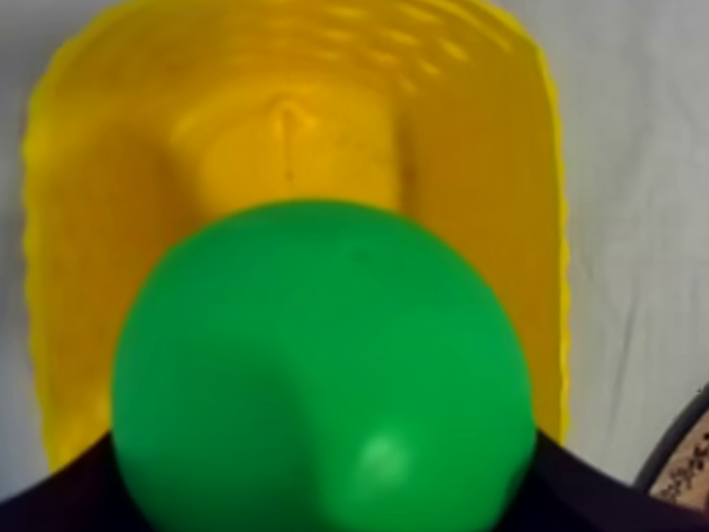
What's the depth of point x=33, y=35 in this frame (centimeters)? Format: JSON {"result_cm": 29.5}
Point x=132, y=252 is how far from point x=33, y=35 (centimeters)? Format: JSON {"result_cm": 14.3}
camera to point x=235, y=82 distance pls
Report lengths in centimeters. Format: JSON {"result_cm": 29.1}
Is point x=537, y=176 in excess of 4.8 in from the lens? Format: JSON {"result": true}
